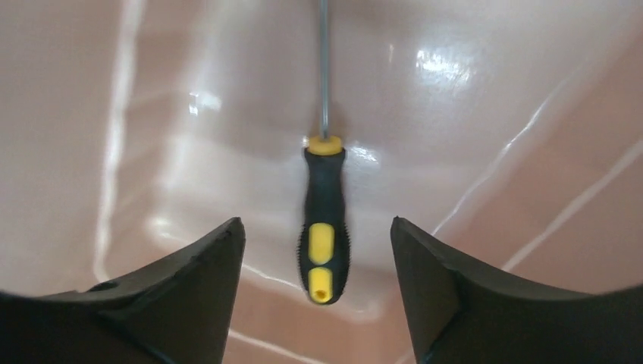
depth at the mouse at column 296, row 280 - not found
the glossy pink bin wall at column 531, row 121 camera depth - 0.148 m
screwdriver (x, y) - column 324, row 199
